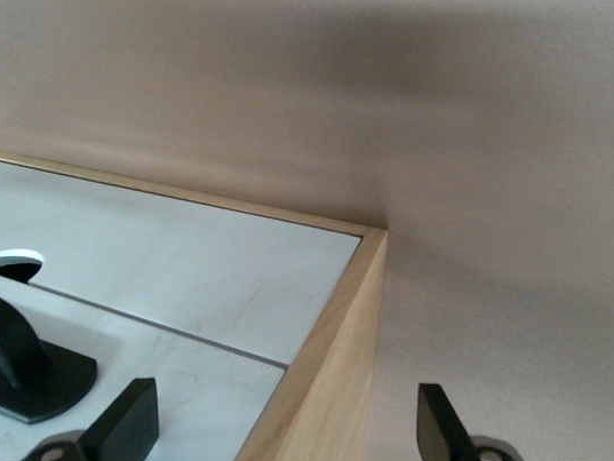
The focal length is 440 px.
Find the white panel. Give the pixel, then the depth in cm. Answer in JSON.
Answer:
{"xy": [180, 262], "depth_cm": 22.6}

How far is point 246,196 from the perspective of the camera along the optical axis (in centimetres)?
27.9

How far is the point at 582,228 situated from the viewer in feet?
0.690

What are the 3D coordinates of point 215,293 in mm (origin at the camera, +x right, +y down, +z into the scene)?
(-42, 29, 205)

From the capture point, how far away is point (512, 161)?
20.8cm

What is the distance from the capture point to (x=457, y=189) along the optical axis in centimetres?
22.5

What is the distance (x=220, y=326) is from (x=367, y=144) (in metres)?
0.118

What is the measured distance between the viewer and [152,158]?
11.53 inches

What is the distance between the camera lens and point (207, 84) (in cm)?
25.0

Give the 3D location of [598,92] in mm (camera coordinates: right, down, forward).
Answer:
(123, -58, 181)

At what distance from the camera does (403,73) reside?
0.680 feet

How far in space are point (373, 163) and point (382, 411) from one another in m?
0.198

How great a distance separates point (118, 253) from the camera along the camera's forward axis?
233 mm

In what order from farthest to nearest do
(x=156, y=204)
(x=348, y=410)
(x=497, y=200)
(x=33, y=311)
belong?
1. (x=156, y=204)
2. (x=348, y=410)
3. (x=497, y=200)
4. (x=33, y=311)

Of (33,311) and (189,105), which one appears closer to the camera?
(33,311)

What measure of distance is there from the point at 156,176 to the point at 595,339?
0.932 ft

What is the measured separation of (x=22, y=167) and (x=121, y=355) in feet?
0.749

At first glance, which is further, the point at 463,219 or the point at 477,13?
the point at 463,219
